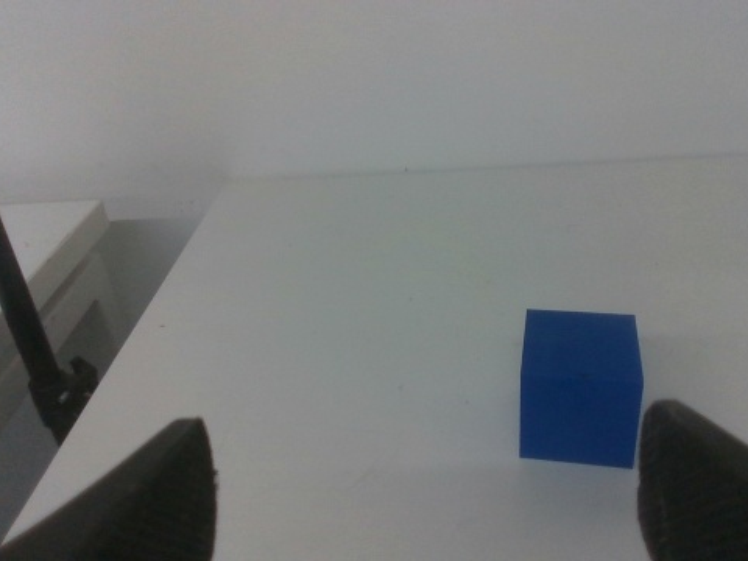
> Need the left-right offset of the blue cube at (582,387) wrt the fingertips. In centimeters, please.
7.0 cm right, roughly.
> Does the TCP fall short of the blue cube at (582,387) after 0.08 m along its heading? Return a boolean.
true
